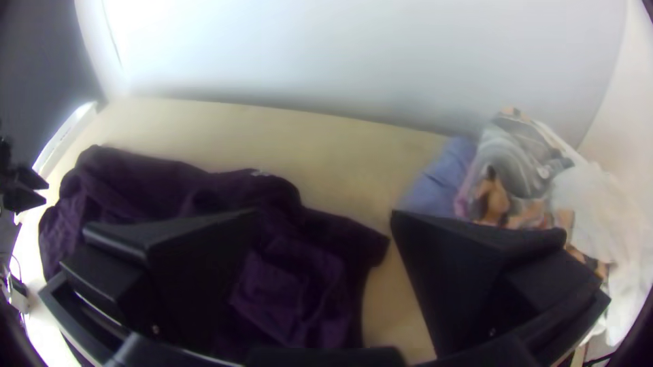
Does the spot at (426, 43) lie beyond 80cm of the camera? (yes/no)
No
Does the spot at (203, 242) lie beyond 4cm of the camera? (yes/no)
Yes
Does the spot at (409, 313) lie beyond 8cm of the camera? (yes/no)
Yes
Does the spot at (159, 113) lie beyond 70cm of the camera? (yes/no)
No
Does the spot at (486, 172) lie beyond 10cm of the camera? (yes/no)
Yes
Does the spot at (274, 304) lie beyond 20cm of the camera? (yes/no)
No
